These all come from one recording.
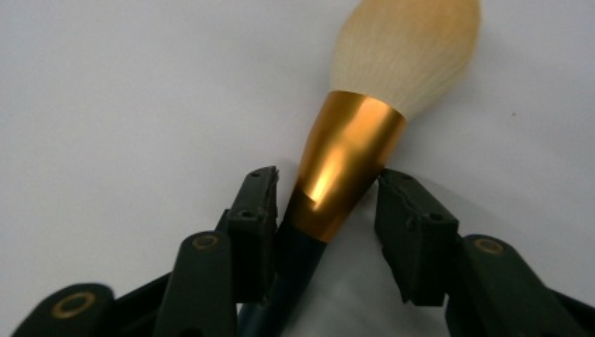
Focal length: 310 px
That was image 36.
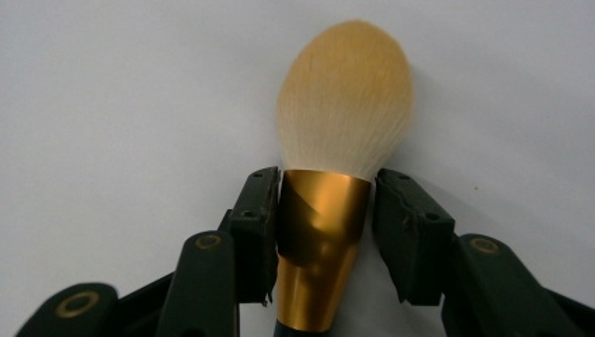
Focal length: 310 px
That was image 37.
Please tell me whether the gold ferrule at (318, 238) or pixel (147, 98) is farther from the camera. pixel (147, 98)
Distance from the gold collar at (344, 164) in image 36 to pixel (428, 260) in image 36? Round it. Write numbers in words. three centimetres
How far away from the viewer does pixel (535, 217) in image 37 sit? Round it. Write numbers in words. eleven centimetres
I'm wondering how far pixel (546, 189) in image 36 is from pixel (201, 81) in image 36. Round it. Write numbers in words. fourteen centimetres
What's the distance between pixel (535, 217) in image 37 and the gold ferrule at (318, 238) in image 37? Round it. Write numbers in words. eight centimetres
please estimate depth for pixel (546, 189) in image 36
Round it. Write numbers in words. ten centimetres
